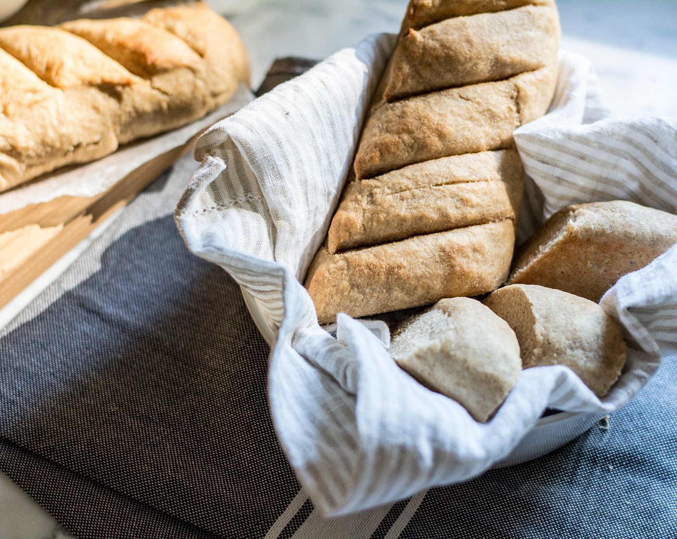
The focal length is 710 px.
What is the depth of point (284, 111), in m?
0.325
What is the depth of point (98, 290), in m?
0.379
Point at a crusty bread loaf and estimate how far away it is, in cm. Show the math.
Position in the image: (411, 272)
Edge pixels: (309, 292), (510, 250)
Size in pixels = √((510 - 309)² + (292 - 250)²) = 205 px
Real size ≈ 9.0 cm
Depth = focal length · real size / size in pixels = 710 · 9.0 / 205 = 31.2 cm
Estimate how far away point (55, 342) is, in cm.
35.7
